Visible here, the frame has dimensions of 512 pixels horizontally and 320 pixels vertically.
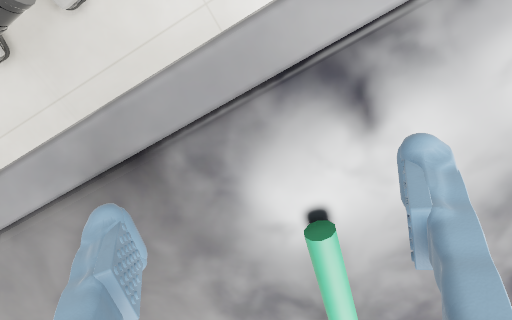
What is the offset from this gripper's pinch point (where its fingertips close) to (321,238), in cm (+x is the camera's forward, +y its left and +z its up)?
(2.6, -2.8, -2.1)

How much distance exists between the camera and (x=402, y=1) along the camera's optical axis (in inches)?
4.10

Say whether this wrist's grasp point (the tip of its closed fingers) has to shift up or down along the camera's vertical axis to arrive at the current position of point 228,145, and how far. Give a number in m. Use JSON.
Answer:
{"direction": "up", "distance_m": 0.022}

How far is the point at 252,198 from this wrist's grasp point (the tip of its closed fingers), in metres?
0.035

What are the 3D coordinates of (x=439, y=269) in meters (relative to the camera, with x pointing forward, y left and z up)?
(0.082, -0.043, -0.026)

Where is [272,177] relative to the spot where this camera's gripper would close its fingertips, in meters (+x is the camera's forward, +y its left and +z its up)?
(0.029, -0.005, 0.007)

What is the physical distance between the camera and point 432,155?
0.109 metres

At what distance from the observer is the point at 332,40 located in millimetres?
109

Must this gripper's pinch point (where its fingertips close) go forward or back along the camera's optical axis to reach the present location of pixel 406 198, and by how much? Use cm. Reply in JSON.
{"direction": "back", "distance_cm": 2.8}

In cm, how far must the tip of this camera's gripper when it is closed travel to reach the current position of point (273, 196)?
3.4

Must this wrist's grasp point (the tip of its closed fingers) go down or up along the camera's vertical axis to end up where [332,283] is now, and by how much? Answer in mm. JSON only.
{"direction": "down", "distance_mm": 45}

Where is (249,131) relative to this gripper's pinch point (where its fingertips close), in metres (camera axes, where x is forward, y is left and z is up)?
(0.020, 0.005, 0.028)

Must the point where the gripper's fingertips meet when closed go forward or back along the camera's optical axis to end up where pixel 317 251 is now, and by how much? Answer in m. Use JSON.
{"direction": "forward", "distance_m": 0.029}

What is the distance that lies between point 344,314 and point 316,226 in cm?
5.1

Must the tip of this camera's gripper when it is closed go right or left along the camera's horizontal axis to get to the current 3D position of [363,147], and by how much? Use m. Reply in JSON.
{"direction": "right", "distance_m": 0.046}

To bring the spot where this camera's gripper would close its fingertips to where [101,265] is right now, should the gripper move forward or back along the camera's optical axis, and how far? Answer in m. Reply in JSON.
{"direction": "back", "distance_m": 0.030}

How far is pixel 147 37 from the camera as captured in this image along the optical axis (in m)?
1.095

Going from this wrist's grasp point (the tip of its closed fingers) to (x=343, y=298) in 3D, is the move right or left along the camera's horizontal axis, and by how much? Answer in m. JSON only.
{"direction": "right", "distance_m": 0.042}
